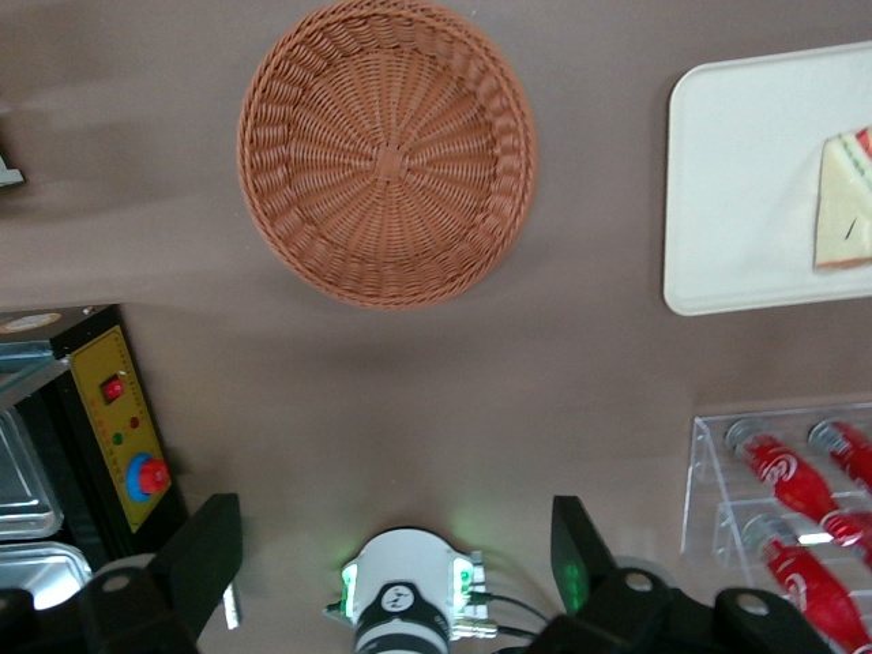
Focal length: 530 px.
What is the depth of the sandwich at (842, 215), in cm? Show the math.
Real span ≈ 14.5 cm
Edge pixels: (842, 135), (842, 267)
Span in the image = 267 - 135 = 132 px
Distance from the camera = focal length × real span / span in the image = 530 × 14.5 / 132 = 58.2 cm
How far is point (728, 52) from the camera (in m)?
0.521
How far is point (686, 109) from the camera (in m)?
0.539
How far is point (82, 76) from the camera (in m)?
0.535
